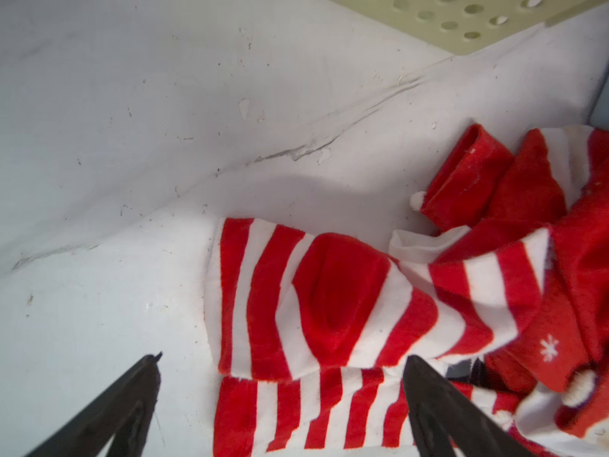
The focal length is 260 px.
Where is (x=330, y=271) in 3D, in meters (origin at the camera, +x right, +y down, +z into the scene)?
(0.012, 0.019, 0.125)

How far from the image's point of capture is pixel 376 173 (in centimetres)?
17.2

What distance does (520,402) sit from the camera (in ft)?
0.609

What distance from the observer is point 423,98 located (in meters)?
0.169

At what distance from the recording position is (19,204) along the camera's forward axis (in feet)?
0.432

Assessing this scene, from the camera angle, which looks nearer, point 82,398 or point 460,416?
point 460,416

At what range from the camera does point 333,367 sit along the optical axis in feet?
0.411

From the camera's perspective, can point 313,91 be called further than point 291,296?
Yes

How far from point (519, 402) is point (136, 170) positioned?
283 millimetres

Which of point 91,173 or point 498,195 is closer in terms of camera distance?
point 91,173

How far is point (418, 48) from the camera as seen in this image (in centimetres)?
16.2

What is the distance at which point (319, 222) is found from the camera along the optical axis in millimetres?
171

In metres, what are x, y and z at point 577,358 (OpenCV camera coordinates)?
(0.141, 0.063, 0.146)

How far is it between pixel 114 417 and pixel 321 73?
17.1 cm

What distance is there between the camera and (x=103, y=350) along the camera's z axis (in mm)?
157

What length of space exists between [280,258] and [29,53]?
164mm

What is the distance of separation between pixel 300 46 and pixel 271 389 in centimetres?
20.3
